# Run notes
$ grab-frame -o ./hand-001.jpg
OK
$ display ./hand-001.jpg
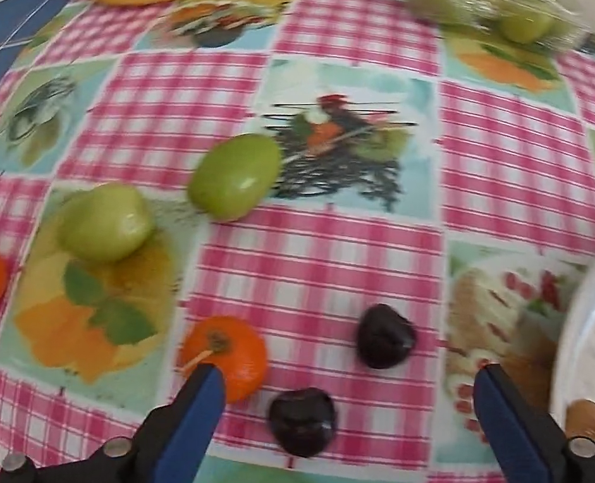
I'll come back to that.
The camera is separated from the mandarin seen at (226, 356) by 14.3 cm.
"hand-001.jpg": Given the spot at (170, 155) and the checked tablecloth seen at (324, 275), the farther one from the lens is the spot at (170, 155).
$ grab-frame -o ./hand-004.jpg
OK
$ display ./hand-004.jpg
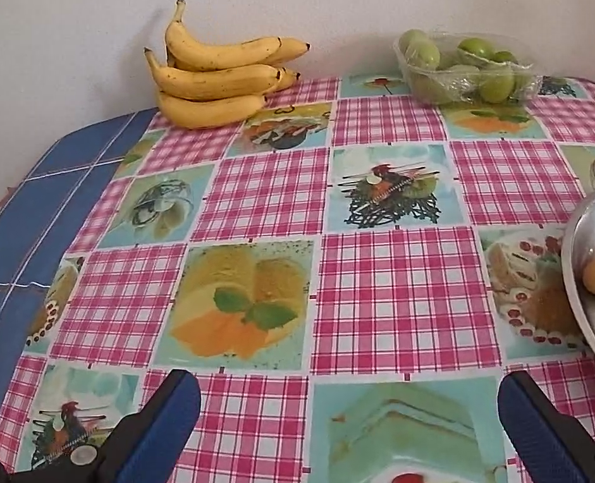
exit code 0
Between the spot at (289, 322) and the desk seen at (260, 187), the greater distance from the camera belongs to the desk seen at (260, 187).
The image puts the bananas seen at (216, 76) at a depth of 46.9 cm.
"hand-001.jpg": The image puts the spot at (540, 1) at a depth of 23.7 cm.
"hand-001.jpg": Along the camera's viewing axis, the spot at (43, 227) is 20.9 cm out.
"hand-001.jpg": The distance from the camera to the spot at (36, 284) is 19.2 cm.
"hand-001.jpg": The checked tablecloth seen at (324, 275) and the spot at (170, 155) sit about 12.1 cm from each other.
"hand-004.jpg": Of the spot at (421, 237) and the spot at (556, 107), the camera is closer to the spot at (421, 237).
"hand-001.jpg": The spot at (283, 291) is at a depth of 18.8 cm.
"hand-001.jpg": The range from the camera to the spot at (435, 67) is 25.7 cm.
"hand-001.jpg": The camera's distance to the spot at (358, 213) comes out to 20.5 cm.
